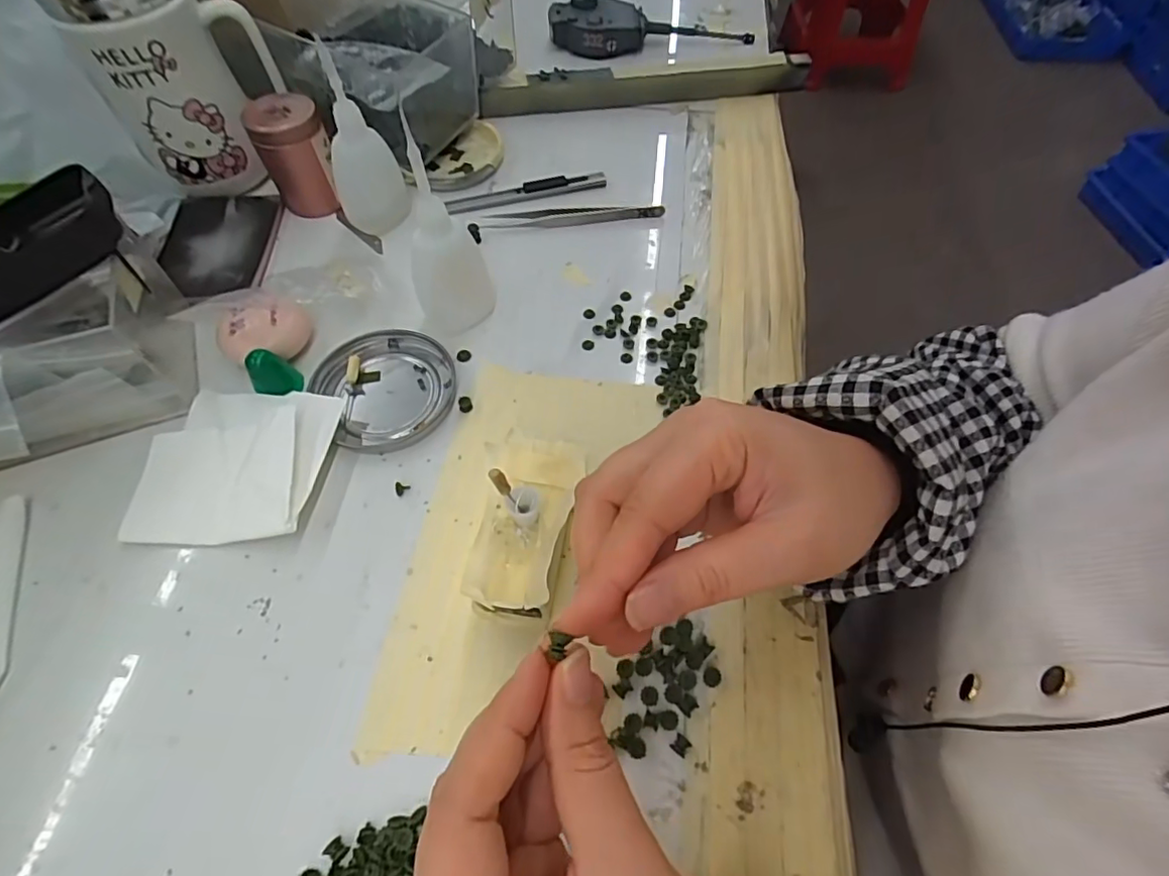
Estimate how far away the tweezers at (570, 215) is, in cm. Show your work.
Opposite edges: (477, 225), (665, 208)
Actual size across the view ≈ 13.3 cm
Size in pixels = √((665 − 477)² + (225 − 208)²) = 189 px
Focal length ≈ 570 px
Depth = focal length × actual size / size in pixels = 570 × 13.3 / 189 = 40.1 cm
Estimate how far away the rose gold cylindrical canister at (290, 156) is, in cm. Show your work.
Opposite edges: (270, 93), (322, 218)
Actual size across the view ≈ 9.1 cm
Size in pixels = √((322 − 270)² + (218 − 93)²) = 135 px
Depth = focal length × actual size / size in pixels = 570 × 9.1 / 135 = 38.4 cm
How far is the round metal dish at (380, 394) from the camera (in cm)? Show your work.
Opposite edges: (307, 391), (456, 391)
Actual size across the view ≈ 8.5 cm
Size in pixels = 456 − 307 = 149 px
Depth = focal length × actual size / size in pixels = 570 × 8.5 / 149 = 32.5 cm
